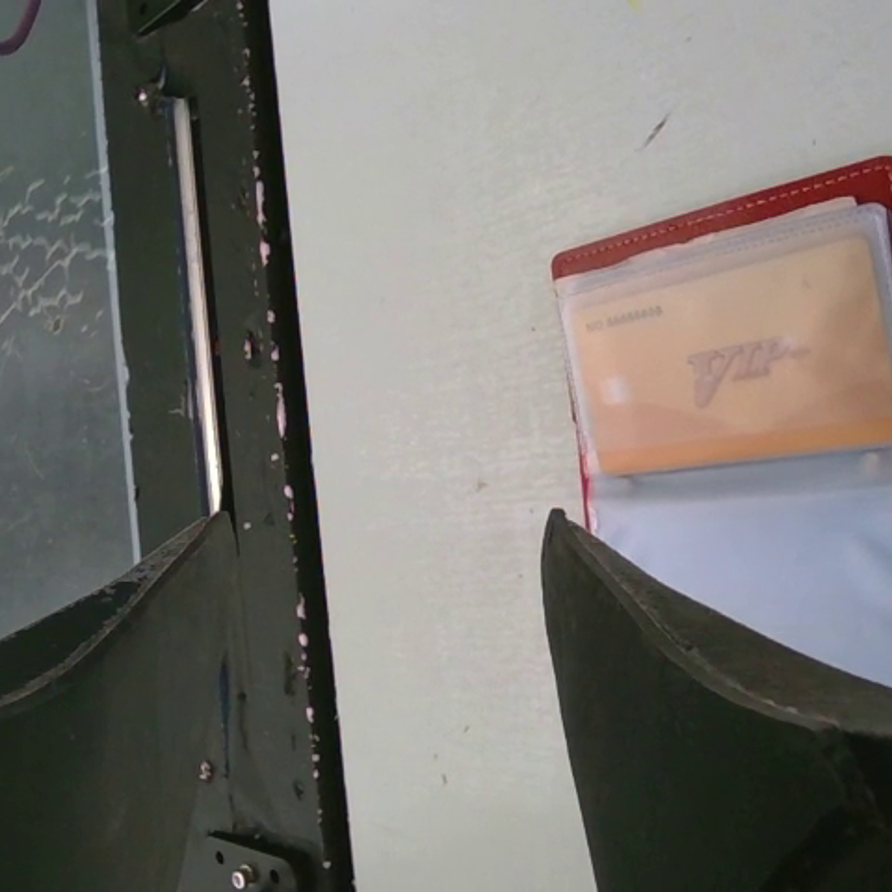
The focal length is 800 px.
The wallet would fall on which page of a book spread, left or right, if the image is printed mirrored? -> Left.
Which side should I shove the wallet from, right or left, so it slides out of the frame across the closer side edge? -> Left.
